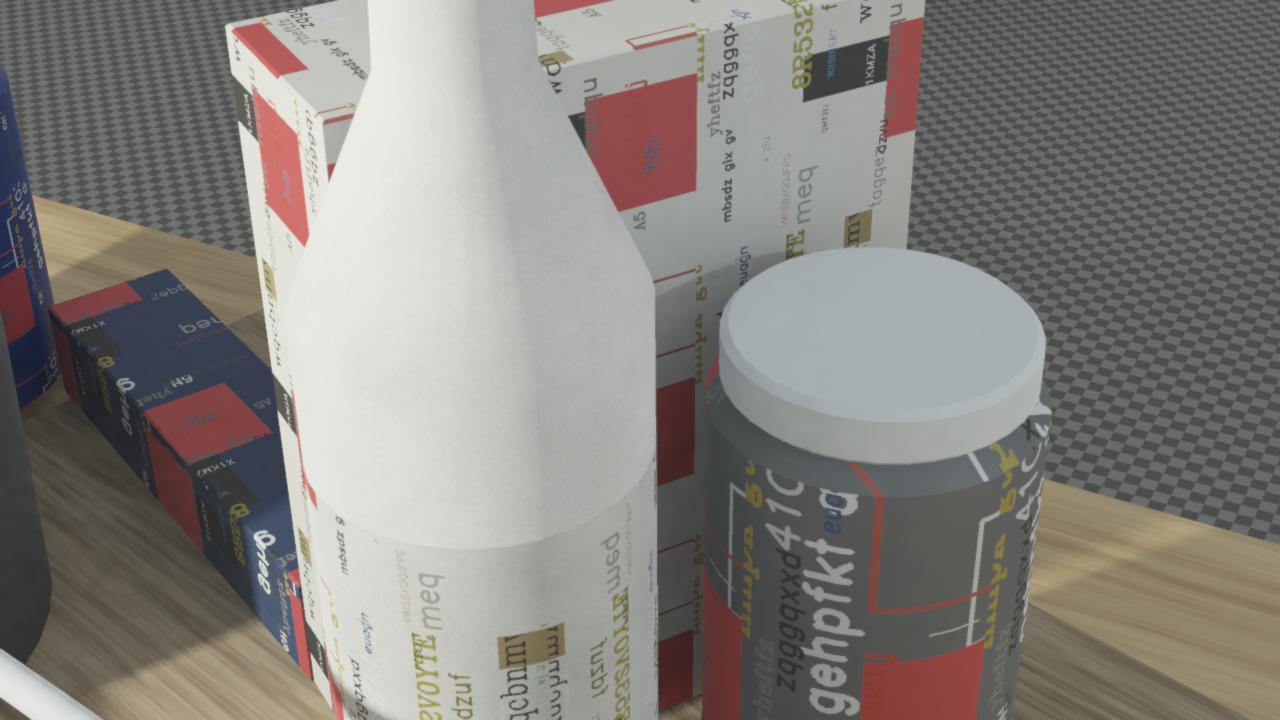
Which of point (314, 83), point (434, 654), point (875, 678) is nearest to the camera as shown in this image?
point (434, 654)

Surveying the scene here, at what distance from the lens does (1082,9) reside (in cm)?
281.8

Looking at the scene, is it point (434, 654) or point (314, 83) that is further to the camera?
point (314, 83)

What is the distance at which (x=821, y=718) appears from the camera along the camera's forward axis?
46.8 cm

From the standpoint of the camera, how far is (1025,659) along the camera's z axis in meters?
0.576

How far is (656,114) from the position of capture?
45.4cm

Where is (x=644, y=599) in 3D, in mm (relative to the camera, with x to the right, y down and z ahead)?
(1, 52, 421)

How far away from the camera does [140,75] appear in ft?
8.709

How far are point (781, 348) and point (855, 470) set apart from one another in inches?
1.34

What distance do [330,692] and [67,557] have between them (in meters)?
0.121

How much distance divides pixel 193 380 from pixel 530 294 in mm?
306

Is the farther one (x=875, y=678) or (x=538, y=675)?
(x=875, y=678)

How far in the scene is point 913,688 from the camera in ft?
1.511

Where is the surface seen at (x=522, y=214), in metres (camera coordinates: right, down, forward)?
(-0.022, -0.027, 0.361)

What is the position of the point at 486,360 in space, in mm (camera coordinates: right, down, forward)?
(-29, 0, 363)

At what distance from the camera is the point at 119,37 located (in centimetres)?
276.6

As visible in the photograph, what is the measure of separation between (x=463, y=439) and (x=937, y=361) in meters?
0.124

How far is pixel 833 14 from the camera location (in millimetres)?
467

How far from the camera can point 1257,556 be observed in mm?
617

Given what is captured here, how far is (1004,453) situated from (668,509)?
4.46 inches

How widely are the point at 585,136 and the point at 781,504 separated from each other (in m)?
0.097

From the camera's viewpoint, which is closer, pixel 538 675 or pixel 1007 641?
pixel 538 675

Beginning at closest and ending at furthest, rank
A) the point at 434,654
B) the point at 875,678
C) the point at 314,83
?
the point at 434,654
the point at 314,83
the point at 875,678
